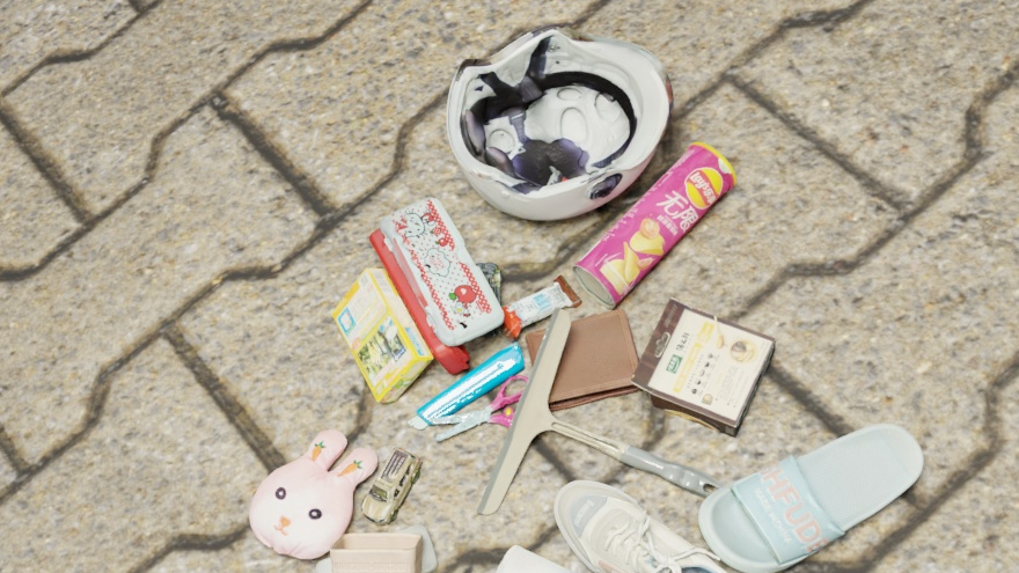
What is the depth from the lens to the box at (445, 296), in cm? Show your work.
Edges: (386, 217), (468, 366)
Real size across the view ≈ 20.1 cm
Size in the image = sqrt((468 - 386)^2 + (366 - 217)^2) = 170 px
Focal length ≈ 1060 px
Depth = focal length * real size / size in the image = 1060 * 20.1 / 170 = 125.3 cm
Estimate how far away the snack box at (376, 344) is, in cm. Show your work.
Edges: (353, 284), (408, 387)
Real size across the view ≈ 13.9 cm
Size in the image = sqrt((408 - 353)^2 + (387 - 284)^2) = 117 px
Depth = focal length * real size / size in the image = 1060 * 13.9 / 117 = 125.9 cm
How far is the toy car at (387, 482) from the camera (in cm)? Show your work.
Edges: (410, 453), (371, 521)
Real size across the view ≈ 9.0 cm
Size in the image = sqrt((410 - 371)^2 + (521 - 453)^2) = 78 px
Depth = focal length * real size / size in the image = 1060 * 9.0 / 78 = 122.3 cm
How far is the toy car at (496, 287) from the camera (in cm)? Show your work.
Edges: (485, 261), (500, 325)
Real size across the view ≈ 7.9 cm
Size in the image = sqrt((500 - 485)^2 + (325 - 261)^2) = 66 px
Depth = focal length * real size / size in the image = 1060 * 7.9 / 66 = 126.9 cm
